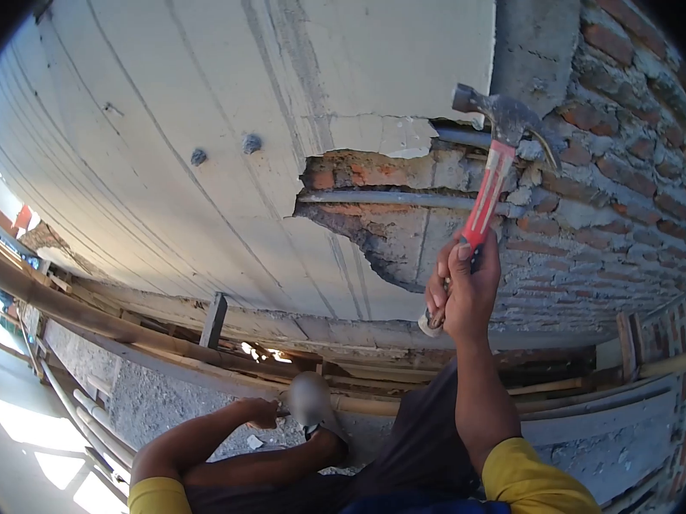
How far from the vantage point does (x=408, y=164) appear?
38.9 cm

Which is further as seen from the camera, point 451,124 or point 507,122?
point 451,124

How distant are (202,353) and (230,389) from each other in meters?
0.388

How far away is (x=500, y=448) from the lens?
231 mm

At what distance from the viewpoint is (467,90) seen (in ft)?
0.594

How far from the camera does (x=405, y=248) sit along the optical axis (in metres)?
0.593

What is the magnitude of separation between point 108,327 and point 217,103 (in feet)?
1.904

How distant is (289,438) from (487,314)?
0.601 meters

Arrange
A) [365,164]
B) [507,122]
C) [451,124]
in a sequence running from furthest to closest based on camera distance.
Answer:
[365,164] → [451,124] → [507,122]

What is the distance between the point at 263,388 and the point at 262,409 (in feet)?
0.554

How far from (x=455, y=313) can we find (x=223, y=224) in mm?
535

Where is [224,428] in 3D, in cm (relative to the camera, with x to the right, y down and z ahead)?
(-19.5, 27.7, 33.2)

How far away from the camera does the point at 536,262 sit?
56.7 cm

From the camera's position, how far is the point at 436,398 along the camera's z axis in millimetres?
471

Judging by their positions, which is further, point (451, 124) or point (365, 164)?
point (365, 164)

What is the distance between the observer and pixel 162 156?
0.387 meters

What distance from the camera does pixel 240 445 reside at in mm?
560

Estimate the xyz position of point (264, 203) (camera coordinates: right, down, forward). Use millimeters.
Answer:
(-151, -106, 491)

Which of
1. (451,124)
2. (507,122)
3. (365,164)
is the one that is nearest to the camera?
(507,122)

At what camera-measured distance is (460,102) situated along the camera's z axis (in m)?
0.190

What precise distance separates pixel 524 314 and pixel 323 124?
102.7cm

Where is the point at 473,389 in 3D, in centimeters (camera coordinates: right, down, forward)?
(16.5, 16.3, 27.0)
